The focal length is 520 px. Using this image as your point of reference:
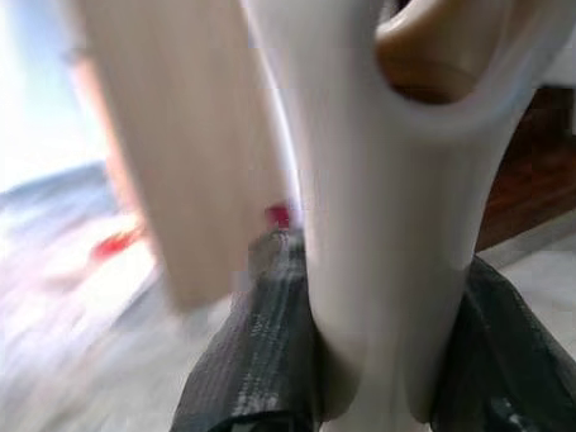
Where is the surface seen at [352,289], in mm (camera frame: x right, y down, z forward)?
(8, 9, 64)

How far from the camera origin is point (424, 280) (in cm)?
6.0

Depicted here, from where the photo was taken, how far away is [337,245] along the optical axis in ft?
0.20

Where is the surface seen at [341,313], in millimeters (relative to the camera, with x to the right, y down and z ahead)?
(7, 13, 66)

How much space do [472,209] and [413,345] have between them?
20 mm

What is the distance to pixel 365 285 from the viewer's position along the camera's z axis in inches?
2.45

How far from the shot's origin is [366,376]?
7.1 cm

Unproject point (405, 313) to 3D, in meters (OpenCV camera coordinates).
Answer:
(0.015, 0.012, 0.063)

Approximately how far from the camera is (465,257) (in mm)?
64

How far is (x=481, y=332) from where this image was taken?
6.6 centimetres

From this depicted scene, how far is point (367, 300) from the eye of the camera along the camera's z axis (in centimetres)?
6.3

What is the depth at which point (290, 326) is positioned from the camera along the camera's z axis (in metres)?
0.07

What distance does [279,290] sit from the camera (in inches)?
2.94
